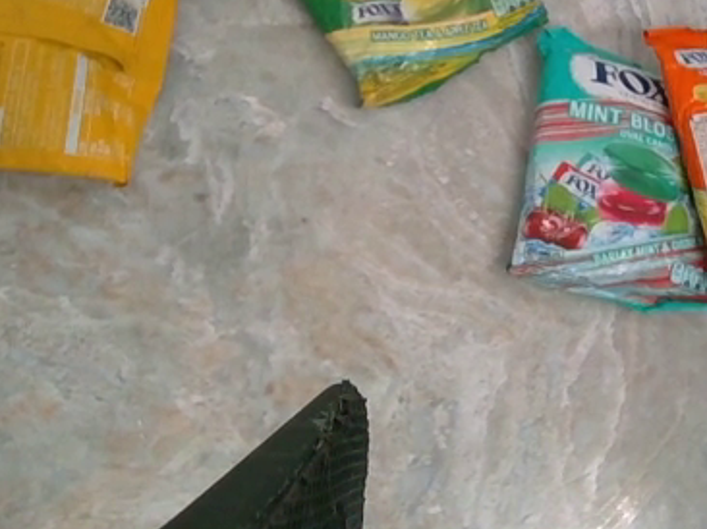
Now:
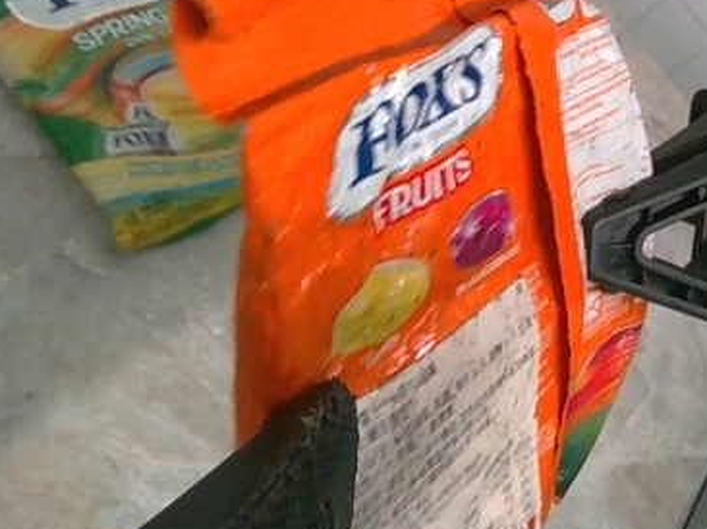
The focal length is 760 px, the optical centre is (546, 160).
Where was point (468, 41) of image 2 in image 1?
moved
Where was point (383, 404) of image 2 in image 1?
moved
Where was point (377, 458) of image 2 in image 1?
moved
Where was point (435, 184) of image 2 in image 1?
moved
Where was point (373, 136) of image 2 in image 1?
moved
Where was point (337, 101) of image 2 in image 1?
moved
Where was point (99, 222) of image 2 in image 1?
[348, 82]
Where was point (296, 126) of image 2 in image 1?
moved
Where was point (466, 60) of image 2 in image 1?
moved
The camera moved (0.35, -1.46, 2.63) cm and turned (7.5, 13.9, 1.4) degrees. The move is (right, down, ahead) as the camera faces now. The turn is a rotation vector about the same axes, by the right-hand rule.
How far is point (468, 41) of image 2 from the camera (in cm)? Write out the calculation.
Same point in image 1: it moved, so can't triangulate
Depth by eye: about 11.7 cm
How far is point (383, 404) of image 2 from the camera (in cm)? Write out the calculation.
Same point in image 1: it moved, so can't triangulate
Depth by eye: about 11.3 cm
